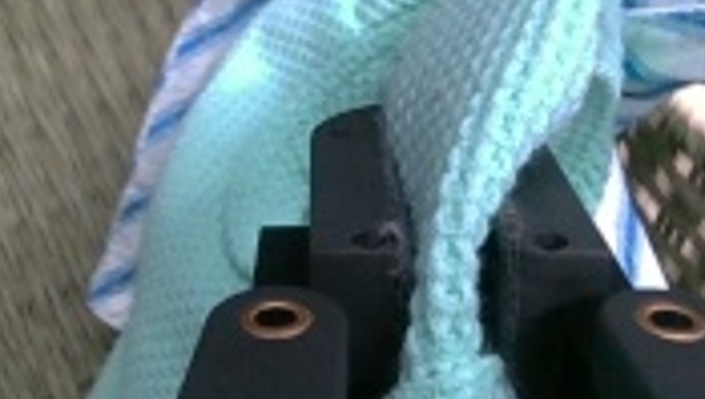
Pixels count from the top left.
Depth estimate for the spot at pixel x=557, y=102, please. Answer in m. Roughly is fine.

0.10 m from the camera.

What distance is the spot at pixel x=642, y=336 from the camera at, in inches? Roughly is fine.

The depth is 3 in.

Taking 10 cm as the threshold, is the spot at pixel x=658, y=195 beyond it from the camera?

Yes.

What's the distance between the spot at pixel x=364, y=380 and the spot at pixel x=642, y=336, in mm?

Close to 27 mm.

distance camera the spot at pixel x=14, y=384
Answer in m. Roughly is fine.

It's about 0.22 m away.

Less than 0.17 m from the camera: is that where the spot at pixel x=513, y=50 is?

Yes.

